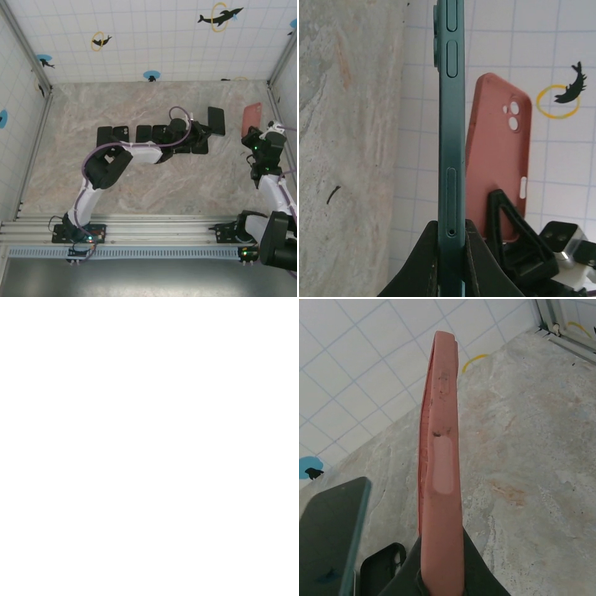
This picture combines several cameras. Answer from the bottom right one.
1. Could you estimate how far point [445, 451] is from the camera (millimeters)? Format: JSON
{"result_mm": 77}
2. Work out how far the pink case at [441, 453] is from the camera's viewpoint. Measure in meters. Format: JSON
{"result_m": 0.077}
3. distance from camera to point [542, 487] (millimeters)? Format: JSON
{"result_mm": 264}
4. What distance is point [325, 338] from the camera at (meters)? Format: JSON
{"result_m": 0.422}
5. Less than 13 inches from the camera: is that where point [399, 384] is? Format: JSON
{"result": false}
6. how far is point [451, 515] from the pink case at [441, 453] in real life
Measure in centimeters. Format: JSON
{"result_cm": 2.0}
